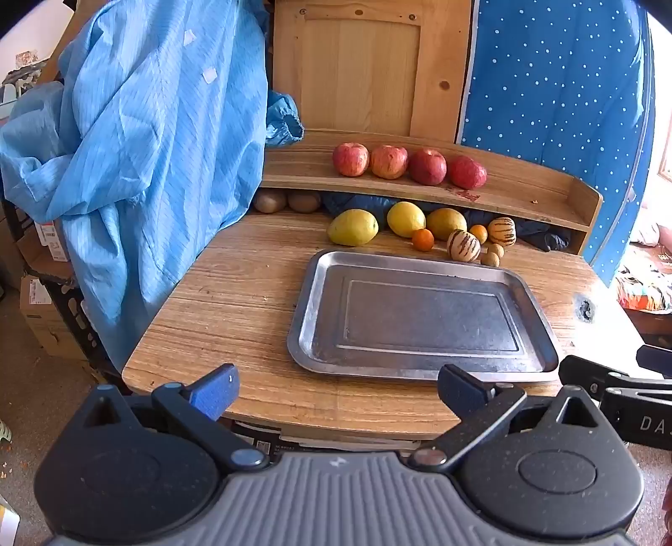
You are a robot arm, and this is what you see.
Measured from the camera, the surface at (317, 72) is 0.46m away.
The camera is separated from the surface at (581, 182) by 0.46m.
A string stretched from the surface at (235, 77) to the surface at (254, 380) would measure 0.45m.
